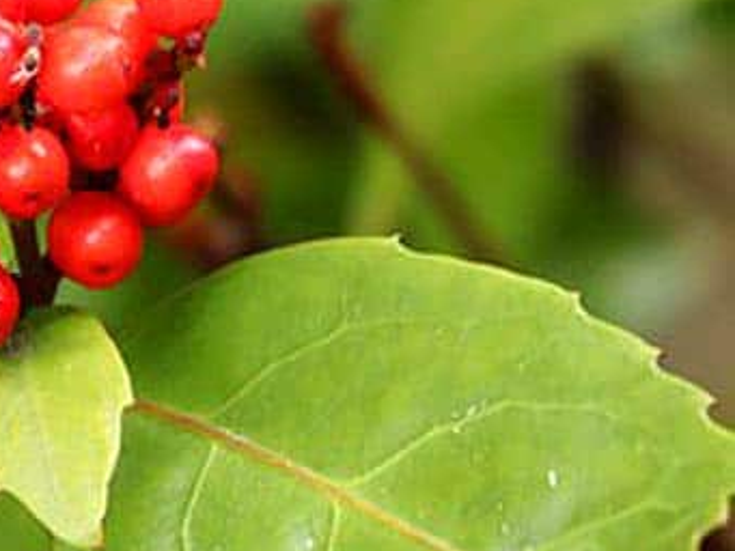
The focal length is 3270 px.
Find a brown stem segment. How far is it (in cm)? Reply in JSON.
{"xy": [393, 130], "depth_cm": 28.9}
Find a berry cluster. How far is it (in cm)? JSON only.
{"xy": [20, 104], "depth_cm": 22.3}
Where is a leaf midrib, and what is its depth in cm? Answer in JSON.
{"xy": [373, 513], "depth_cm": 22.0}
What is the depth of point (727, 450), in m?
0.211
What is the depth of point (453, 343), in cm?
22.1
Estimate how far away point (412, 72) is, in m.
0.373
